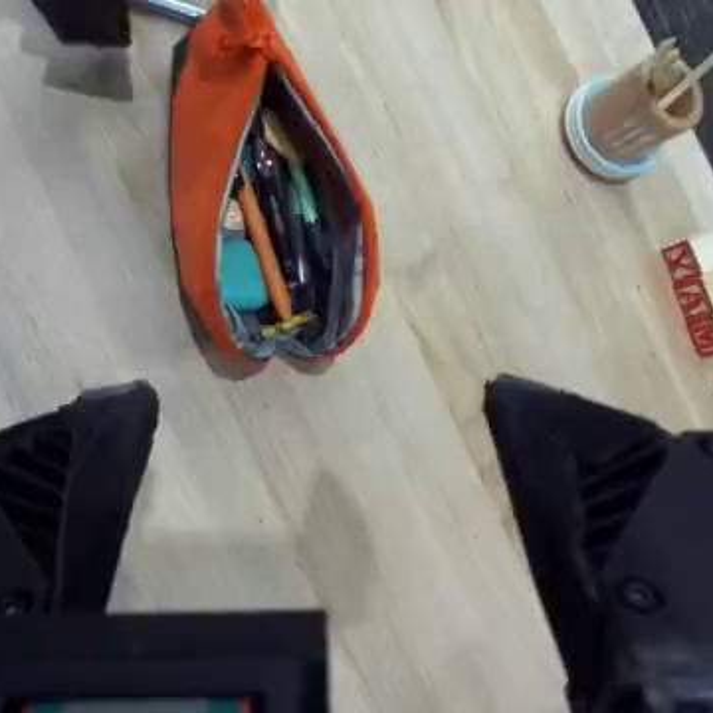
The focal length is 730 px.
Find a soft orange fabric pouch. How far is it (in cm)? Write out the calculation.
Location: (268, 199)
Opposite edges: (169, 195), (356, 175)
Size in the image = sqrt((356 - 169)**2 + (195 - 175)**2) = 188 px
Actual size ~ 10.9 cm
Depth = focal length * actual size / size in the image = 730 * 10.9 / 188 = 42.3 cm
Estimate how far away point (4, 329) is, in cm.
42.2
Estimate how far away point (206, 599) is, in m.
0.434
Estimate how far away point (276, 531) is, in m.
0.451
